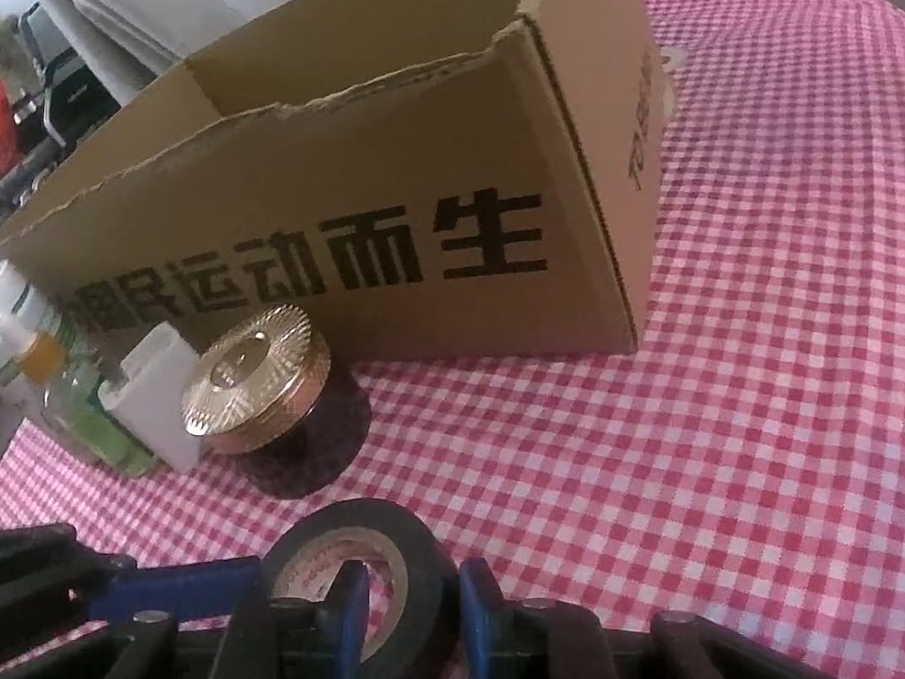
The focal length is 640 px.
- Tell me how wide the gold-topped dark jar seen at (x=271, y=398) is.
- approx. 4.9 cm
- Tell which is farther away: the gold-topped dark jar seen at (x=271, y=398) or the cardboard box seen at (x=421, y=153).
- the gold-topped dark jar
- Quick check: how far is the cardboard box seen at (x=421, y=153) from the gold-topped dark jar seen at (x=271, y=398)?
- approx. 8.6 cm
